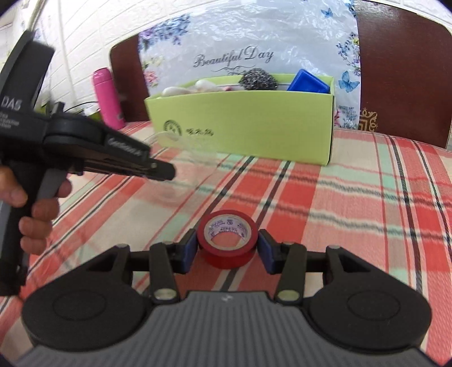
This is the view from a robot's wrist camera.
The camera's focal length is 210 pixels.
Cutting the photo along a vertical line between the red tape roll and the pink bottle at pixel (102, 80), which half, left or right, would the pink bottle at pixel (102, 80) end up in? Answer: left
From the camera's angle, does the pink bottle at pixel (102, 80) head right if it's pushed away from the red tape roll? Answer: no
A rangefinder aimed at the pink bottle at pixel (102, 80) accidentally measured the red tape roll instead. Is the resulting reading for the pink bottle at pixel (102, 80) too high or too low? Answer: too low
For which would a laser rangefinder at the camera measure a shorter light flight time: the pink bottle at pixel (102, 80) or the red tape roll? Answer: the red tape roll
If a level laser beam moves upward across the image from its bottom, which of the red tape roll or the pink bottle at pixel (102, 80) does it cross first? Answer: the red tape roll
